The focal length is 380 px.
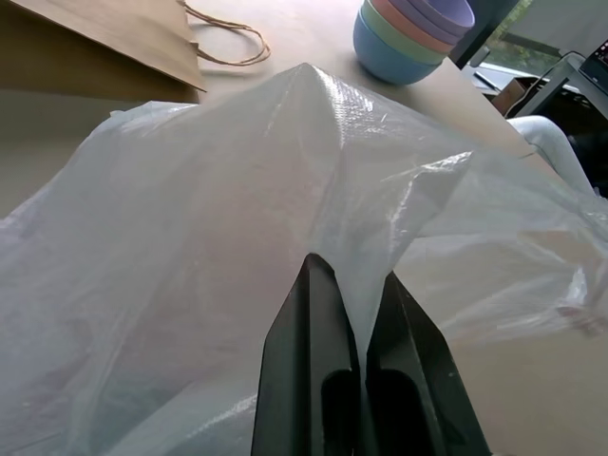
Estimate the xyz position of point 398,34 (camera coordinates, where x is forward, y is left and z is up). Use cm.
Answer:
(39.8, -10.3, 21.0)

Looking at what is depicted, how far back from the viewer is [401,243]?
0.073 m

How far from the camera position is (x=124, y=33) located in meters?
0.250

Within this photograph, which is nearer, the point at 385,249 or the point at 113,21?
the point at 385,249

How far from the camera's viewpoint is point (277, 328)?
67mm

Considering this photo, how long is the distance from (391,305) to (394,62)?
424 mm

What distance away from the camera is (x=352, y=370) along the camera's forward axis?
58mm

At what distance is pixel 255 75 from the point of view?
0.359 meters

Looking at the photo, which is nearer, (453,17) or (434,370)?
(434,370)

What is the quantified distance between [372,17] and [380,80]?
0.076 m

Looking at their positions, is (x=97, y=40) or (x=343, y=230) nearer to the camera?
(x=343, y=230)

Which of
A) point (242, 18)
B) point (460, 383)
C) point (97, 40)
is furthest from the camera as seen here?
point (242, 18)

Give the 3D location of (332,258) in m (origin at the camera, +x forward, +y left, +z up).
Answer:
(0.074, -0.006, -0.006)

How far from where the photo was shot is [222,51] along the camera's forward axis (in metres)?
0.357

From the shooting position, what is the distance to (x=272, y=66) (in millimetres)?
381

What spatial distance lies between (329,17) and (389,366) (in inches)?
21.30

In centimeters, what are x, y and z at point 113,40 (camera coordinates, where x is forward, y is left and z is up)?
(23.8, 12.2, 12.2)

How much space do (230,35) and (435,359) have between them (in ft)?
1.304

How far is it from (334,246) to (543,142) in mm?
709

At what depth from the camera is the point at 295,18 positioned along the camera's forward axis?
0.462 m

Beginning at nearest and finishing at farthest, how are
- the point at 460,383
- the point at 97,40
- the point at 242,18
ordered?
the point at 460,383 < the point at 97,40 < the point at 242,18

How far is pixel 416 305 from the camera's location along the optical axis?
0.067 metres
